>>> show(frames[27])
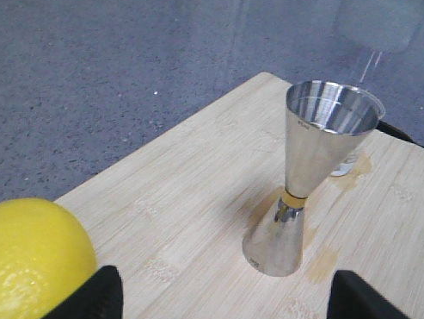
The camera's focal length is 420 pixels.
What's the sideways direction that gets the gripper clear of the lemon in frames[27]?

right

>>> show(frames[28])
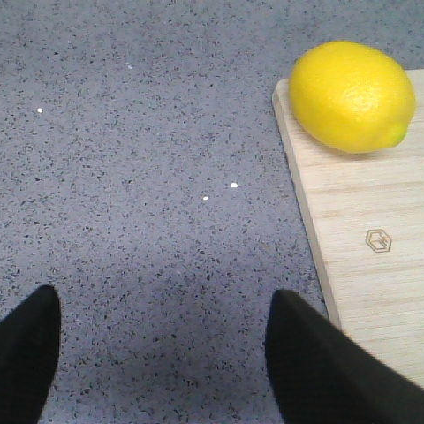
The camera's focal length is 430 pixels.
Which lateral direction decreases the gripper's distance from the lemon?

right

